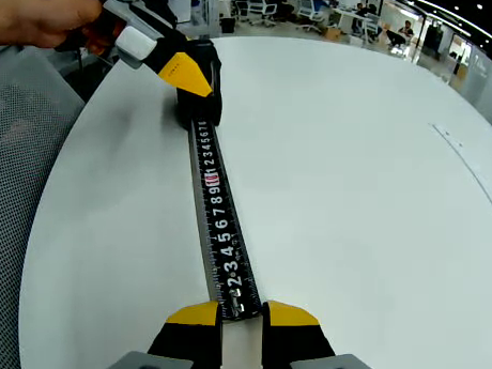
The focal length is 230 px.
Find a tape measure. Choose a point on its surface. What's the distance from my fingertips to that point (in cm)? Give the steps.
Where the fingertips would meet: pixel (249, 294), depth ≈ 12.5 cm
Tape measure: pixel (225, 255), depth ≈ 13.0 cm
Forward = object depth - fingertip depth = 13.0 - 12.5 = 0.5 cm
Right of the fingertips ≈ -1.4 cm
Down from the fingertips ≈ -2.4 cm
Total distance = √(forward² + right² + down²) = √(0.5² + (-1.4)² + (-2.4)²) = 2.8 cm
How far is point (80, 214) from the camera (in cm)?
15.9
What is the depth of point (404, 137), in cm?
25.0
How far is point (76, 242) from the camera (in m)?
0.142
